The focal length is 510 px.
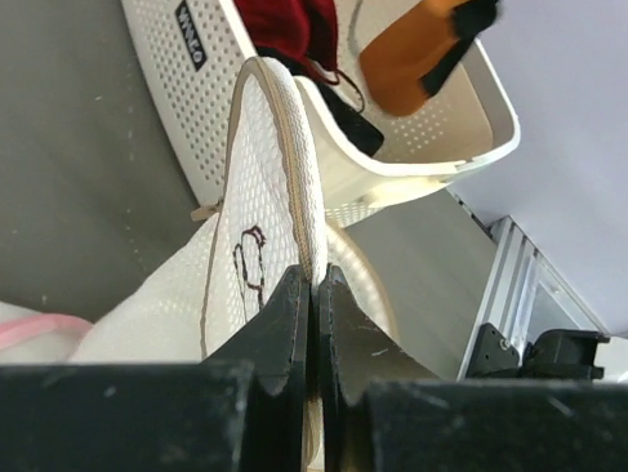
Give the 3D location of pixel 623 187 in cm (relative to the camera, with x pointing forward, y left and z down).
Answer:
(67.8, -42.1, -6.6)

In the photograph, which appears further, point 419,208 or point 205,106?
point 419,208

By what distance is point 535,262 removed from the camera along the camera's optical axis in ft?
2.585

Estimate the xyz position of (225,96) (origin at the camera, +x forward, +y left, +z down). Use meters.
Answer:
(0.381, 0.068, -0.107)

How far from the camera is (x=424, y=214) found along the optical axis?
66.7cm

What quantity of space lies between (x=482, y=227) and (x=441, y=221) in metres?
0.117

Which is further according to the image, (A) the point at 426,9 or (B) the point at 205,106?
(B) the point at 205,106

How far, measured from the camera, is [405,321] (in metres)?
0.571

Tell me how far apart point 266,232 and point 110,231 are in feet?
0.942

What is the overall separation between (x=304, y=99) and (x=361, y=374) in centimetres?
26.2

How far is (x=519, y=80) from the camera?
25.64 inches

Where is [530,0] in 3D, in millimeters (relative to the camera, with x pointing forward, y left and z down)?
(588, -260, -282)

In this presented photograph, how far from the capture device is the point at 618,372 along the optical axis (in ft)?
1.523

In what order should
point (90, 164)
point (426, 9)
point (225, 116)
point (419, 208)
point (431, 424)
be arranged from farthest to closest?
point (419, 208), point (90, 164), point (225, 116), point (426, 9), point (431, 424)

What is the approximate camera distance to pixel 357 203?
409 millimetres

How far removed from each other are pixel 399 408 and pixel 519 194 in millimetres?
791

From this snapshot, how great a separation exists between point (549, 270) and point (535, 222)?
0.282ft

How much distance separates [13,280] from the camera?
0.352 meters

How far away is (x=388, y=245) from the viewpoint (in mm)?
600

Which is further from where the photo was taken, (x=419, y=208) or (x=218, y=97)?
(x=419, y=208)

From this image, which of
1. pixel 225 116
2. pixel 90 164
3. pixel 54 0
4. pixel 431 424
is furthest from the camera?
pixel 54 0

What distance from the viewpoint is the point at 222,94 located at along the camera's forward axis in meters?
0.382

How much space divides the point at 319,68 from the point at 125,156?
196 millimetres
